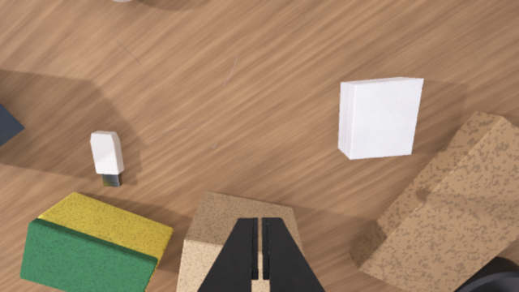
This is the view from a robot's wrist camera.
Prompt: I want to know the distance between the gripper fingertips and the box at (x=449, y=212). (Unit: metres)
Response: 0.159 m

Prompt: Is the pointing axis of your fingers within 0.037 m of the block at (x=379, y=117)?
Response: Nope

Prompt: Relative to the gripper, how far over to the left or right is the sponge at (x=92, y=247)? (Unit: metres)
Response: 0.114 m left

